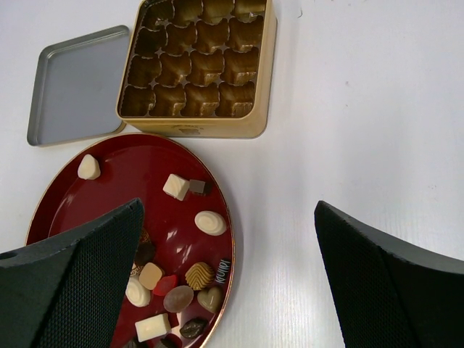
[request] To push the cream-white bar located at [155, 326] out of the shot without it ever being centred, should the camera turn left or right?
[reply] right
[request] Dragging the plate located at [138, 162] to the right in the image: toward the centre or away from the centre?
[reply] toward the centre
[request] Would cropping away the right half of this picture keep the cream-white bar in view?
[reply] yes
